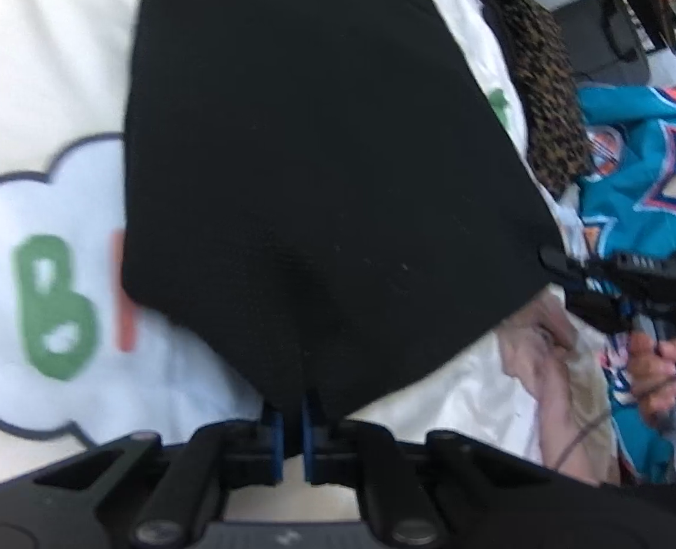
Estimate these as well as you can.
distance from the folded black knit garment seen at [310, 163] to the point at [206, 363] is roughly 102 mm
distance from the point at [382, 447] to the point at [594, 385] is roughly 515 mm
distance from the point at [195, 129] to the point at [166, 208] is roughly 39 mm
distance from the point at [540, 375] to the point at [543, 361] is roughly 22 mm
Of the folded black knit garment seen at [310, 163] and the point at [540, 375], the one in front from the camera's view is the folded black knit garment seen at [310, 163].
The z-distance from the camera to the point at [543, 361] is 375 mm.
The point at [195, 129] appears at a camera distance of 165 mm.
